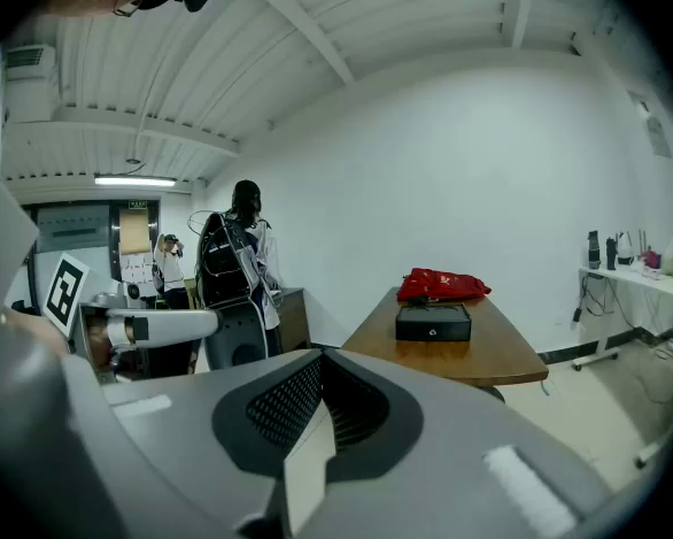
(1) How much farther from the camera is the spot at (292, 221) than the spot at (188, 322), in metres? No need to be exact.
Solution: roughly 1.7 m
(2) what depth is the spot at (402, 194) at
Report lengths in metres. No need to be exact.
Solution: roughly 1.2 m
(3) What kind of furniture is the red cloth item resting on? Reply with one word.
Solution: Table
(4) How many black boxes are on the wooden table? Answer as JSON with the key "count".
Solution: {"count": 1}
(5) Which is nearest the camera out of the spot at (322, 170) and the box at (433, 320)?
Solution: the box at (433, 320)
(6) Tell me how far into the scene the table at (463, 354) sits, measured from the camera. Report lengths in metres. No need to be exact.
Solution: roughly 0.4 m
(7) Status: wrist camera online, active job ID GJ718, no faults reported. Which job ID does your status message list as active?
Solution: Job ID GJ718
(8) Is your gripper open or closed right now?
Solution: Your gripper looks closed, with its fingertips together.
